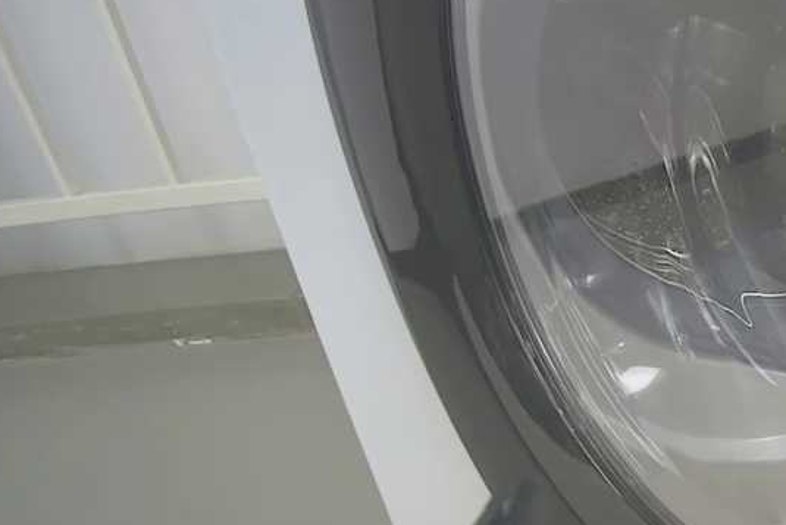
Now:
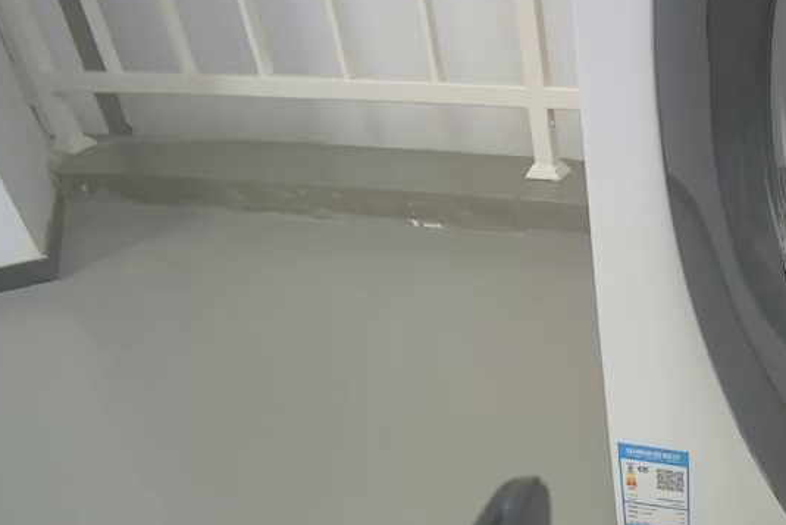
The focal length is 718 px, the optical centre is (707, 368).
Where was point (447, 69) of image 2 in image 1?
[185, 170]
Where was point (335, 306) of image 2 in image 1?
[91, 462]
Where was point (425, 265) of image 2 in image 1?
[198, 392]
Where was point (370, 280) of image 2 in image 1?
[132, 422]
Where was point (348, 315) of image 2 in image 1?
[108, 470]
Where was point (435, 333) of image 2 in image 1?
[216, 472]
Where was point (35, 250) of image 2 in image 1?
out of view
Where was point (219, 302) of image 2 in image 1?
out of view
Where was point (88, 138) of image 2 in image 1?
out of view
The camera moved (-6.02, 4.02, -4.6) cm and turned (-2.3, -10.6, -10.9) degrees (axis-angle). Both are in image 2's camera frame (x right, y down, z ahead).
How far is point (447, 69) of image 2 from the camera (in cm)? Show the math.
Same point in image 1: (185, 170)
Lens distortion: too large to triangulate
Estimated depth ≈ 122.4 cm
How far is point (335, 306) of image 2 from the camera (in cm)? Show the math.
Same point in image 1: (91, 462)
Lens distortion: too large to triangulate
Estimated depth ≈ 110.9 cm
